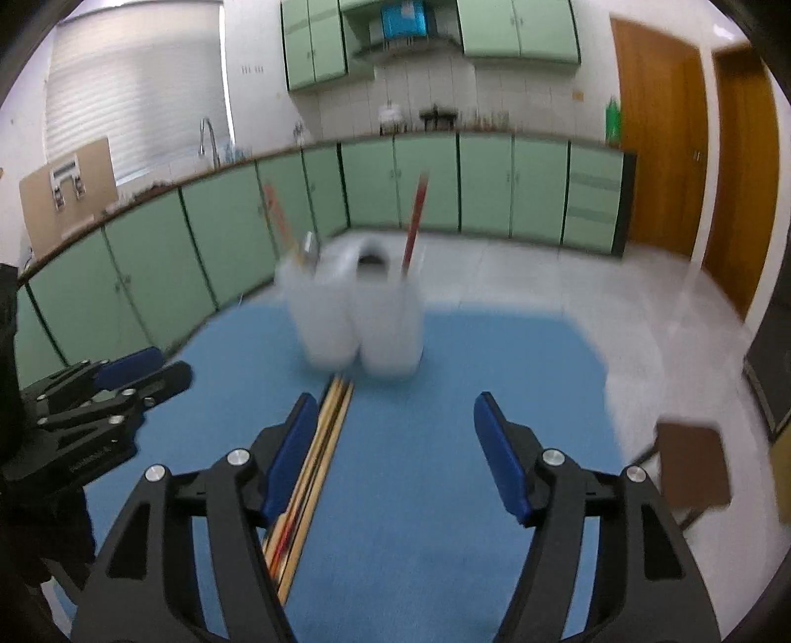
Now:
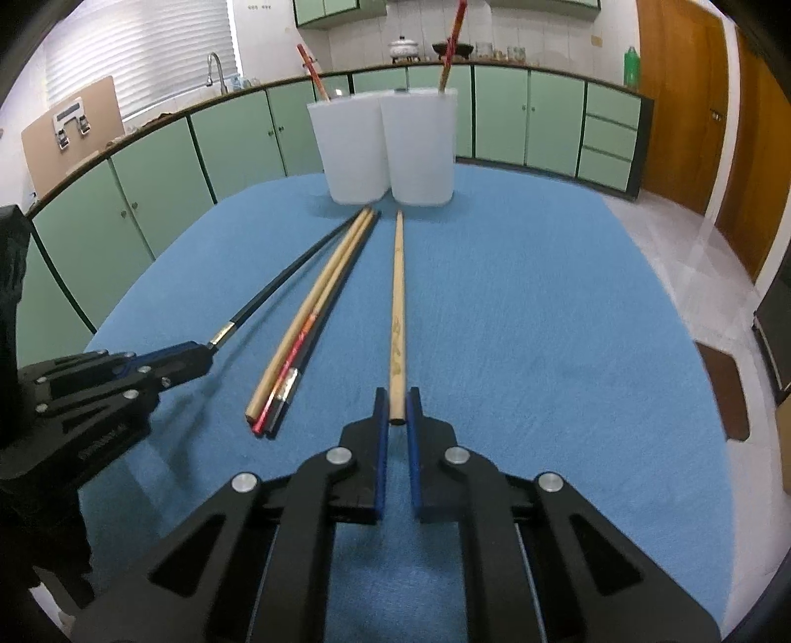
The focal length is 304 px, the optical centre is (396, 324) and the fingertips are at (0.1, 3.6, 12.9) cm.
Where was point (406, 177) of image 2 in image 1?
[374, 351]
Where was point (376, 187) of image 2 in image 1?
[348, 351]
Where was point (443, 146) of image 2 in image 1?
[407, 325]
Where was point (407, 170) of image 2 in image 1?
[375, 346]
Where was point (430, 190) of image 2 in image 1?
[397, 362]
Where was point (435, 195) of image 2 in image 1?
[403, 367]
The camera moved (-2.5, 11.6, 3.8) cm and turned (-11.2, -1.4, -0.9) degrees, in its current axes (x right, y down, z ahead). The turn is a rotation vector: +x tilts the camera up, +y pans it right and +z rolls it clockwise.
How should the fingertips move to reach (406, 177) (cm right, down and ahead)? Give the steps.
In image 1: (374, 351)
Lens distortion: too large to triangulate
Depth ≈ 28.5 cm
Right of the camera ≈ 1.0 cm
Down from the camera ≈ -14.9 cm
From the fingertips = (right, down, depth) - fingertips = (1.0, -14.9, 28.5) - (0.1, 3.6, 12.9) = (0.9, -18.5, 15.6) cm
Between the fingers? no
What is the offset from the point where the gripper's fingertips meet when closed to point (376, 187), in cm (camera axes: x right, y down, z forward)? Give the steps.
In image 1: (348, 351)
Lens distortion: too large to triangulate
Depth ≈ 31.2 cm
Right of the camera ≈ -2.2 cm
Down from the camera ≈ -15.1 cm
From the fingertips = (right, down, depth) - fingertips = (-2.2, -15.1, 31.2) - (0.1, 3.6, 12.9) = (-2.3, -18.7, 18.3) cm
Between the fingers? no
